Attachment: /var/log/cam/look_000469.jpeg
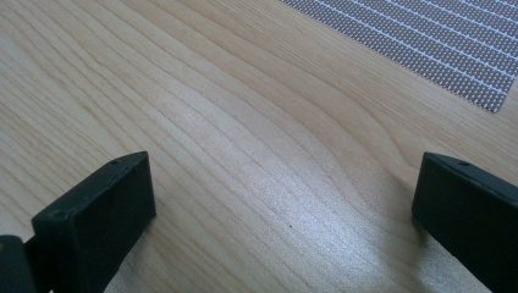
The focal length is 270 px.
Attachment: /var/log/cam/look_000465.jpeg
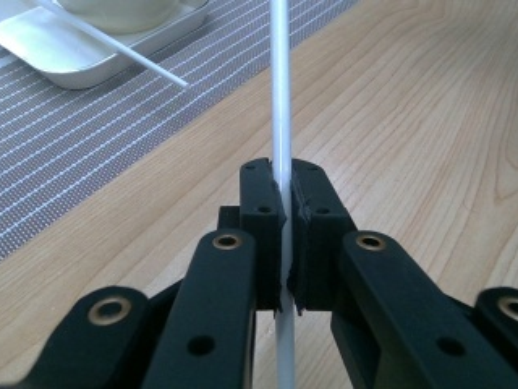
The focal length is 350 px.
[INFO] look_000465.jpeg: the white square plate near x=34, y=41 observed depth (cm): 27
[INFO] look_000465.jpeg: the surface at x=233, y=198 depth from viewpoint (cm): 18
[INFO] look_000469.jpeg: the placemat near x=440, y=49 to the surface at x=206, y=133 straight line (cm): 12
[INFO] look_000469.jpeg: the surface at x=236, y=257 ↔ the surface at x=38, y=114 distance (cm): 11
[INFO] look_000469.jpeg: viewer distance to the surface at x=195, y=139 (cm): 11
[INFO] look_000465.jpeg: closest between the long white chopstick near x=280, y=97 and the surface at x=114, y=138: long white chopstick near x=280, y=97
